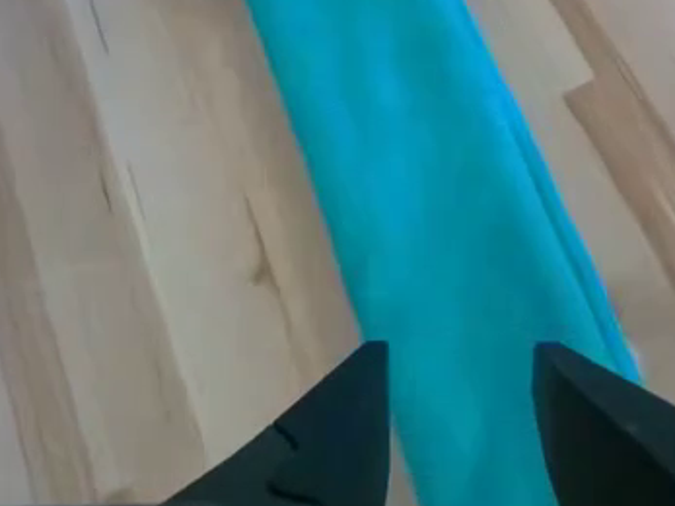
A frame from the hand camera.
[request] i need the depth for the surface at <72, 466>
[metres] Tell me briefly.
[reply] I'd estimate 0.242 m.
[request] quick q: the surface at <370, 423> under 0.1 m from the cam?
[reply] Yes
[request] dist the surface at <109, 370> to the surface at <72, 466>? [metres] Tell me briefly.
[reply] Somewhere around 0.036 m.
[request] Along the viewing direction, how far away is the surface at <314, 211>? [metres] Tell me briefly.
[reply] The camera is 0.233 m from the surface at <314, 211>.
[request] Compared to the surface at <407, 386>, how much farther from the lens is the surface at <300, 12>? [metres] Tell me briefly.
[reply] The surface at <300, 12> is farther by 0.043 m.
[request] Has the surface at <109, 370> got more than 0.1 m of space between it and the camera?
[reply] Yes
